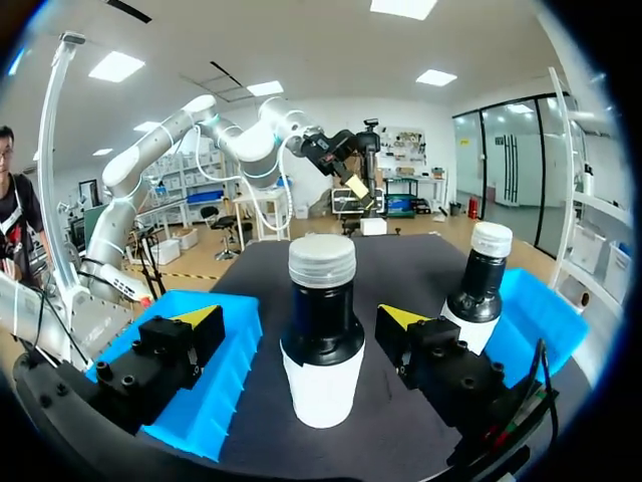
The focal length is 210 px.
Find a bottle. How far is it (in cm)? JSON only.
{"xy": [322, 341], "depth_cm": 11.9}
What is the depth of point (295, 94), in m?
3.610
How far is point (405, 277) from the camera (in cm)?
44.2
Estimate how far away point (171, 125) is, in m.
0.516
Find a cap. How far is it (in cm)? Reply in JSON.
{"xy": [322, 263], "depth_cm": 10.9}
